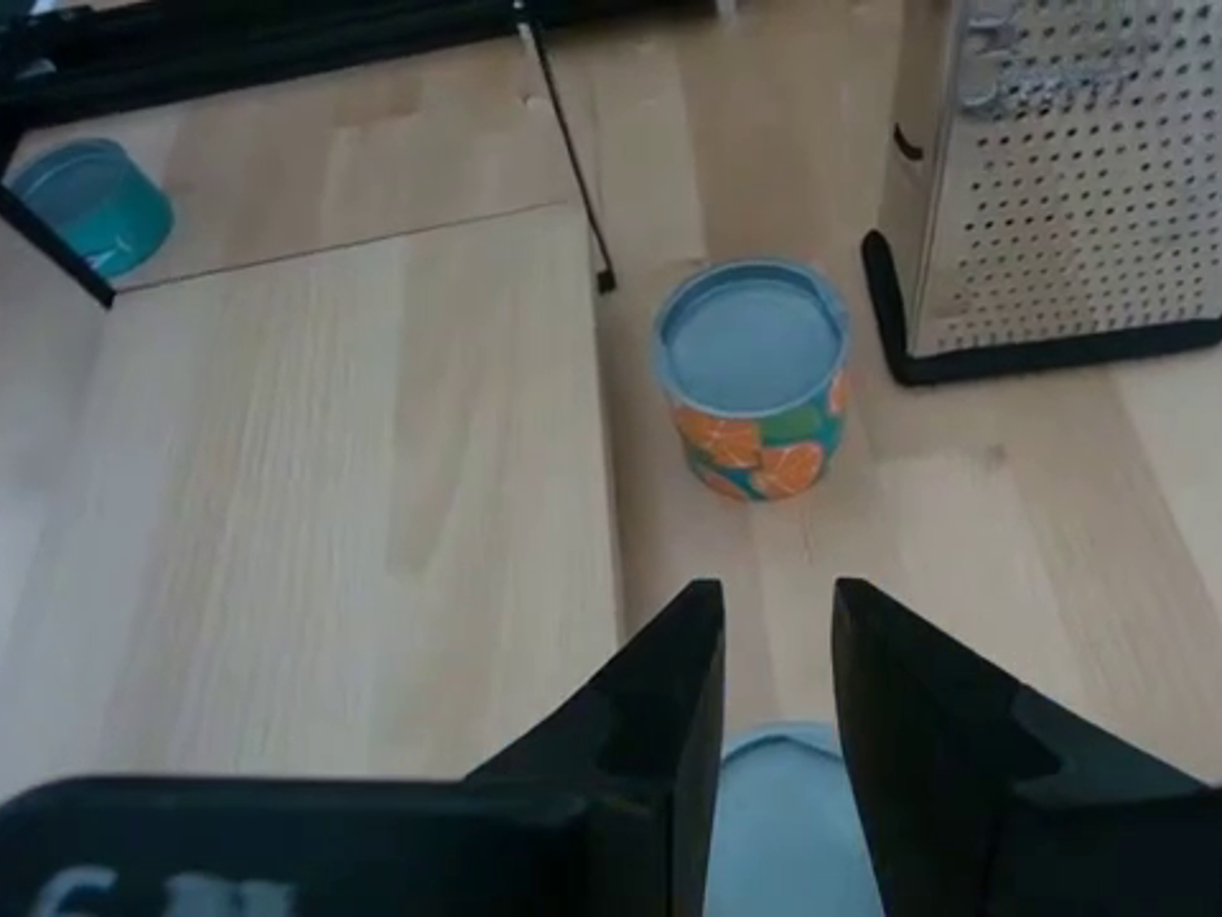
Query: Is the width of the orange-labelled can above 3 cm? Answer yes or no.
Result: Yes
Query: The orange-labelled can: how long? Use cm.
Result: 8.1 cm
